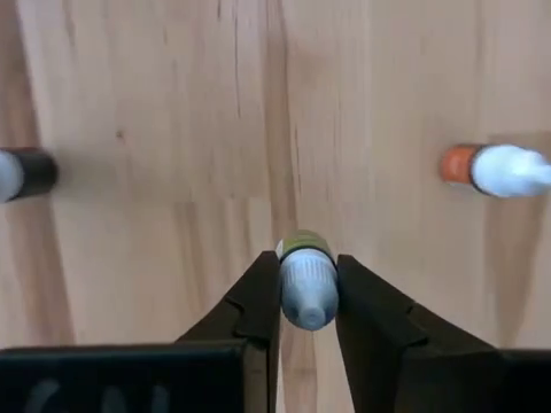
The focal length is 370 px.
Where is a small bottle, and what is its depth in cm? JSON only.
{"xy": [505, 171], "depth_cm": 11.9}
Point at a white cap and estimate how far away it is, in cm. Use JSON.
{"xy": [307, 267], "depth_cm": 9.4}
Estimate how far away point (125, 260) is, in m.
0.154
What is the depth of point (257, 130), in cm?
15.0
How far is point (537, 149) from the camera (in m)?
0.160
